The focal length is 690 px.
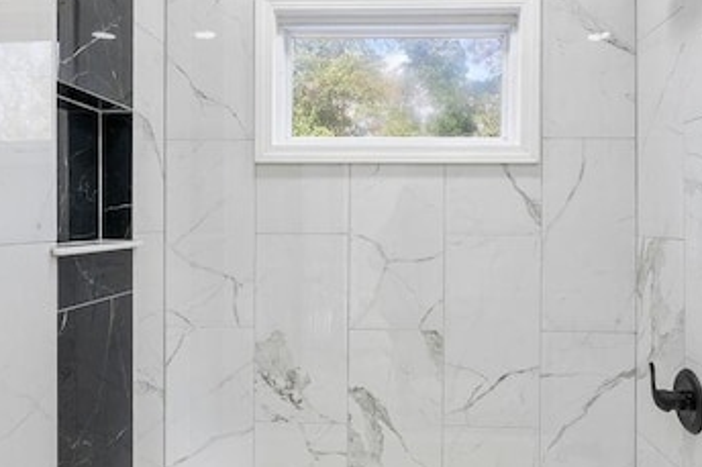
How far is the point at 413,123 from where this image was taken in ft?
7.48

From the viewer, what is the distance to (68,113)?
5.66 ft

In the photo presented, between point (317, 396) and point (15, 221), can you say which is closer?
point (15, 221)

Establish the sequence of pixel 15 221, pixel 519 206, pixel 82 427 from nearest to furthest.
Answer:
1. pixel 15 221
2. pixel 82 427
3. pixel 519 206

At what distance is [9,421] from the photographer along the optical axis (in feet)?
4.34

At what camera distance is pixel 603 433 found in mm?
2113

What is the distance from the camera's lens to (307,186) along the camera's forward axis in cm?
218

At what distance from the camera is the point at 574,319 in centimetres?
212

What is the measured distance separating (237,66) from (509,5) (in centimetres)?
87

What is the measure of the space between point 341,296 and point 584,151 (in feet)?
2.90

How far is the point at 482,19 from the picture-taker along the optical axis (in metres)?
2.19

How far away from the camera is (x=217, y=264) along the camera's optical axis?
2.22 m

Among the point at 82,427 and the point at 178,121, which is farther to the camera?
the point at 178,121

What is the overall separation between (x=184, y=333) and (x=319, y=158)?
70 centimetres

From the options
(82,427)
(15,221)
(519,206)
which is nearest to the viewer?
(15,221)

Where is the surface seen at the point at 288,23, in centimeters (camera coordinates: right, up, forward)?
(-20, 69, 227)

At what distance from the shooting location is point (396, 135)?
89.9 inches

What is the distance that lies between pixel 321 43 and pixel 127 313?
1.07 m

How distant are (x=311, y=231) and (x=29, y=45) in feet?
3.31

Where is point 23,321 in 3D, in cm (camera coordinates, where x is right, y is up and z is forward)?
(-63, -17, 137)

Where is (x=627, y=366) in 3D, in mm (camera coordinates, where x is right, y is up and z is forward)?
(862, -412, 2098)

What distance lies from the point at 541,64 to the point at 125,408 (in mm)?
1592

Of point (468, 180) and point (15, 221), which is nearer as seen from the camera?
point (15, 221)
